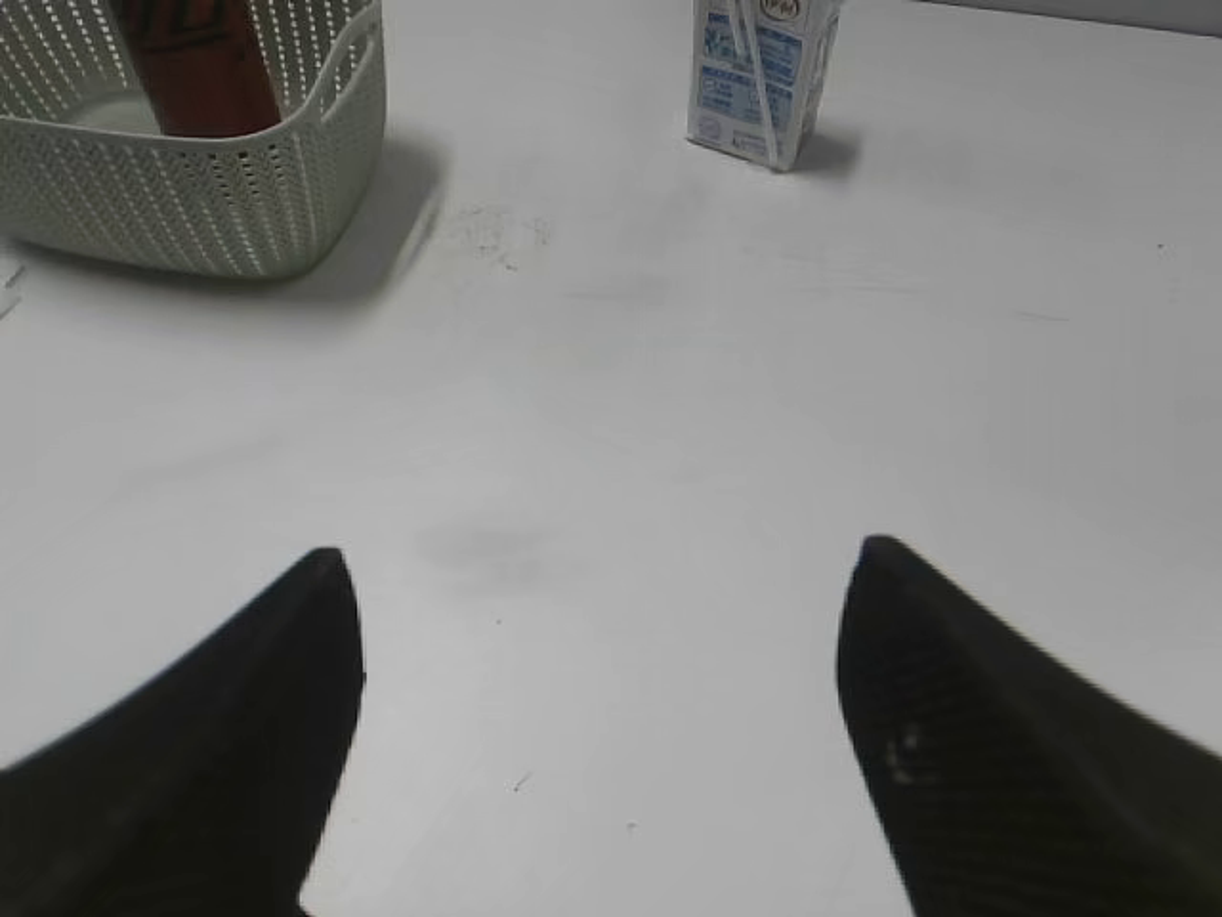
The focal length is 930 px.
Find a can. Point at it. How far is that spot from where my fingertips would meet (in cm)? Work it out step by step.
Where the fingertips would meet: at (606, 620), depth ~ 12.1 cm
Can: at (191, 69), depth ~ 37.8 cm
Ahead = object depth - fingertip depth = 37.8 - 12.1 = 25.7 cm
Right of the fingertips ~ -16.8 cm
Down from the fingertips ~ -16.7 cm
Distance = sqrt(ahead**2 + right**2 + down**2) = sqrt(25.7**2 + (-16.8)**2 + (-16.7)**2) = 35.0 cm
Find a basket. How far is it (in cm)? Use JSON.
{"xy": [212, 180], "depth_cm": 37.5}
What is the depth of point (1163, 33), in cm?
58.8
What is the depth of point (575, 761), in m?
0.310
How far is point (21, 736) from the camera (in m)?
0.314
